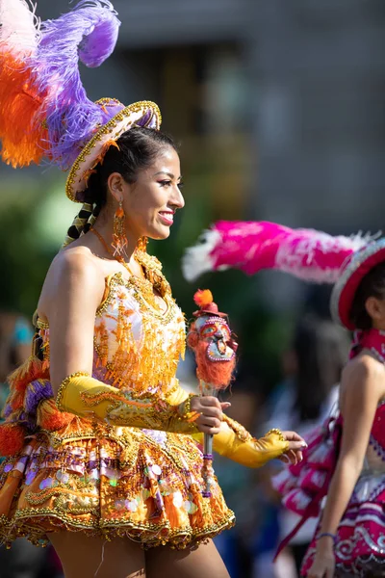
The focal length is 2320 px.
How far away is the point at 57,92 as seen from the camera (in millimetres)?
7824

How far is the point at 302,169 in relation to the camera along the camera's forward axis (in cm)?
5187

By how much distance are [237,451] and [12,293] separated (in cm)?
2352

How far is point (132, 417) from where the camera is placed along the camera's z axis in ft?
22.0

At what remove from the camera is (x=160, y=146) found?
7.77 metres

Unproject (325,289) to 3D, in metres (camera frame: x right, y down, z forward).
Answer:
(0.91, 0.00, 15.84)

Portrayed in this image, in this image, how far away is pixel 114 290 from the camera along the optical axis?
292 inches

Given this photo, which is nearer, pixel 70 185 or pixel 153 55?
pixel 70 185

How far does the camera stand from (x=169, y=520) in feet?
23.4

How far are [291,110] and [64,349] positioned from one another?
46.3m

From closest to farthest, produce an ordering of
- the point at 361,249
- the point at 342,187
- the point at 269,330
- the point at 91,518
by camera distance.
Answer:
the point at 91,518
the point at 361,249
the point at 269,330
the point at 342,187

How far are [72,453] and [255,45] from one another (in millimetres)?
47263

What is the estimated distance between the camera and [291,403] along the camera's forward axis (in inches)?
513

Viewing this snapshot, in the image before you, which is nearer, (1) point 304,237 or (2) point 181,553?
(2) point 181,553

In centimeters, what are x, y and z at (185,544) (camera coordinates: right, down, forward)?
(-2, 80, 725)

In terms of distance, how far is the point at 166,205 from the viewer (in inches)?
304

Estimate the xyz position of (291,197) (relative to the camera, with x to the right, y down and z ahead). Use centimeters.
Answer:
(218, -201, 5131)

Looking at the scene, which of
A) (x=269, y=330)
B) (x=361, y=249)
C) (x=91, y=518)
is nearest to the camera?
(x=91, y=518)

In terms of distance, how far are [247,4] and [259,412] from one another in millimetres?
40837

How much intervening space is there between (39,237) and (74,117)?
24.3 m

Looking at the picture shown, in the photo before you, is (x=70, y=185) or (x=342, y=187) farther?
(x=342, y=187)

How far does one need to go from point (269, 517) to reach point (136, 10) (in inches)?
1764

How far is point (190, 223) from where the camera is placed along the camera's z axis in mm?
34156
